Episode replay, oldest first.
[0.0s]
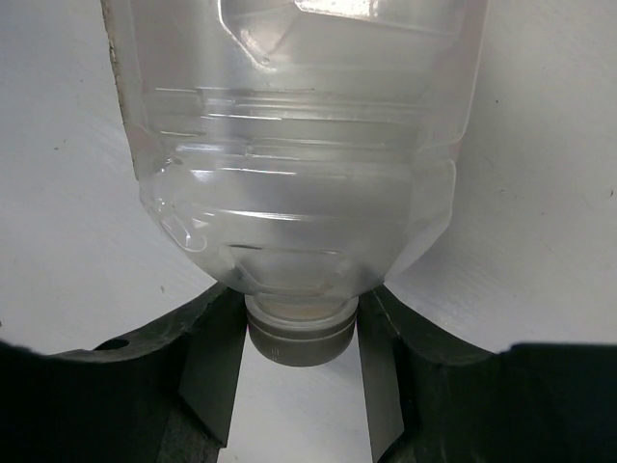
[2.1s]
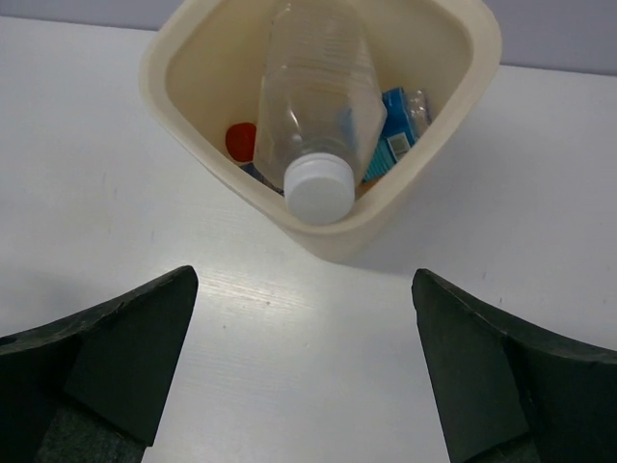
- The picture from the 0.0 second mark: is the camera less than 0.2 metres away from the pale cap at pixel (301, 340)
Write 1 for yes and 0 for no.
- 1
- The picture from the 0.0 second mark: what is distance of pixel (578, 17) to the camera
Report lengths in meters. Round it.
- about 0.13 metres
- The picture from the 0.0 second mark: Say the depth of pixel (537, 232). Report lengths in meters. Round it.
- about 0.16 metres
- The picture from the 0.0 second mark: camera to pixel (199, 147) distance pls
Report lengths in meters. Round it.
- about 0.08 metres
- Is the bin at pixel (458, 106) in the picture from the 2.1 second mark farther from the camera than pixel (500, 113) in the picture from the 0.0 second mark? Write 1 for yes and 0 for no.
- 1
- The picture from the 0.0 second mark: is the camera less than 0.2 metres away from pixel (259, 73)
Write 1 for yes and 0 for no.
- 1
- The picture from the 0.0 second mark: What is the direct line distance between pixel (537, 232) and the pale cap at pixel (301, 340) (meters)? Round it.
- about 0.11 metres
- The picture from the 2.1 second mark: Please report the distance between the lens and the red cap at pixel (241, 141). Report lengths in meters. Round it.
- about 0.37 metres
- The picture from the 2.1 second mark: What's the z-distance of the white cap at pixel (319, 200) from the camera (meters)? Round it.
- about 0.21 metres
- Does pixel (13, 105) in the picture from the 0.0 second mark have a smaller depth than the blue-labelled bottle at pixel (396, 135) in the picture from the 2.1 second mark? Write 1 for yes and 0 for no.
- 1
